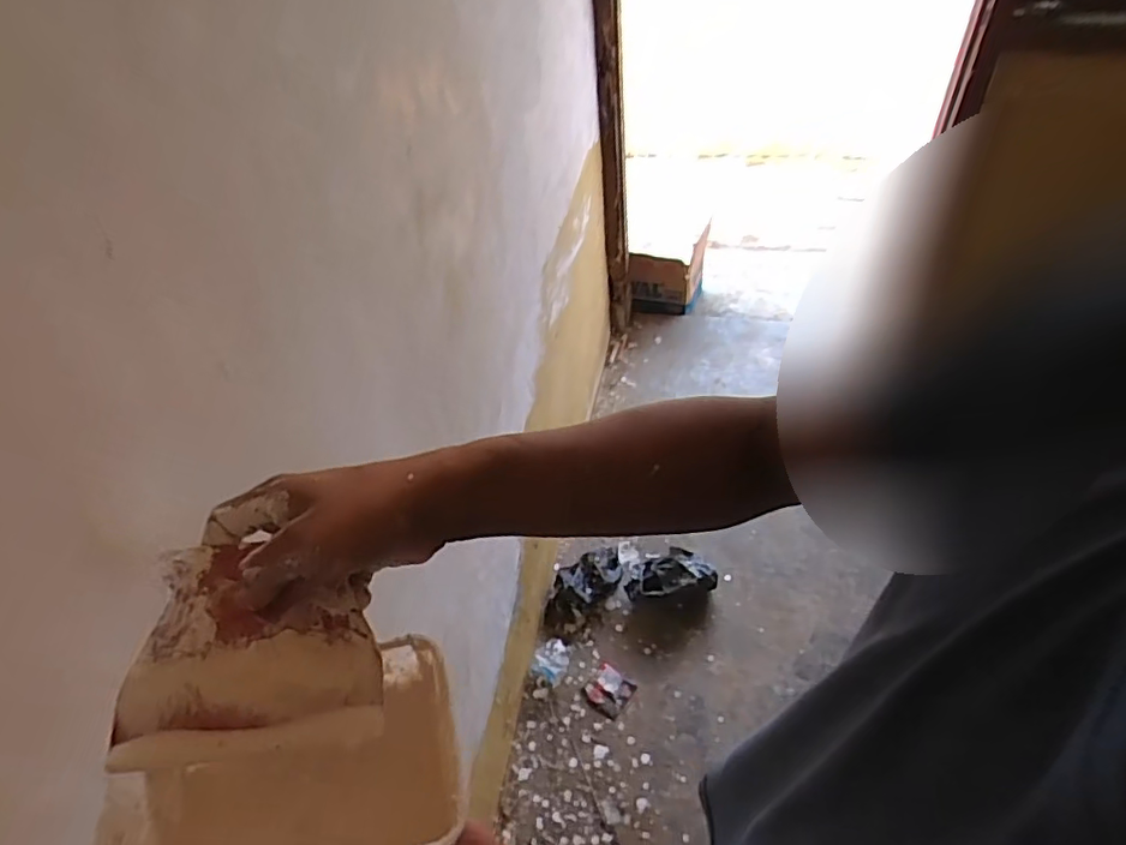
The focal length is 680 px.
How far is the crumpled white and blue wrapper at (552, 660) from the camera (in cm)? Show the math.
Edges: (552, 639), (552, 688)
True size ≈ 10.9 cm
Apparent size = 688 - 639 = 49 px
Depth = focal length * true size / apparent size = 680 * 10.9 / 49 = 151.3 cm
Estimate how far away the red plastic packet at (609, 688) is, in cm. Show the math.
Edges: (591, 678), (626, 705)
True size ≈ 9.6 cm
Apparent size = sqrt((626 - 591)^2 + (705 - 678)^2) = 44 px
Depth = focal length * true size / apparent size = 680 * 9.6 / 44 = 148.4 cm
